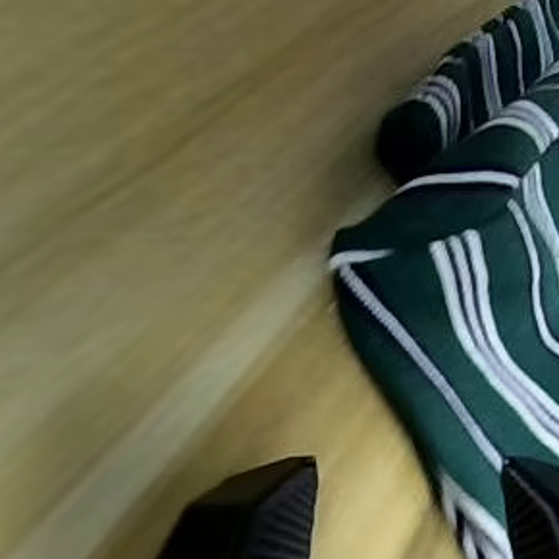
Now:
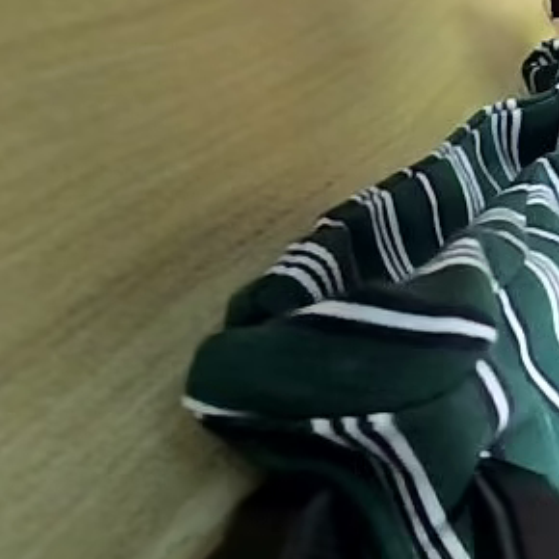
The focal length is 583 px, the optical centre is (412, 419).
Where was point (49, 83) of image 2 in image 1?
out of view
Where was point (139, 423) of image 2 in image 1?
[326, 138]
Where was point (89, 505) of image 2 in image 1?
[304, 184]
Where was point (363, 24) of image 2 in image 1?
out of view
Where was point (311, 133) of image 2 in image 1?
out of view
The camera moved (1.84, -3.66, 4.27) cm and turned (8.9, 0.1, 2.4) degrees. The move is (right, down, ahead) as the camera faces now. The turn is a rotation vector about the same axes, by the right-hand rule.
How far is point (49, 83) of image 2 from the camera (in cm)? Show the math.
Same point in image 1: out of view, so can't triangulate
Depth ≈ 8.4 cm
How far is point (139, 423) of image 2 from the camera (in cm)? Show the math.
Same point in image 1: (326, 138)
Lens distortion: small
Without the rotation = (326, 138) rotated by (-8.9, -0.1, -2.4) degrees = (321, 246)
Parallax in x = 321 - 139 = 182 px
Pixels from centre = 321 - 412 = -91 px
Depth = (focal length · move right - pixels from centre · move ahead) / parallax = (583 · 1.84 - (-91) · 4.27) / 182 = (1072.72 - (-388.57)) / 182 = 1461.29 / 182 = 8.0 cm
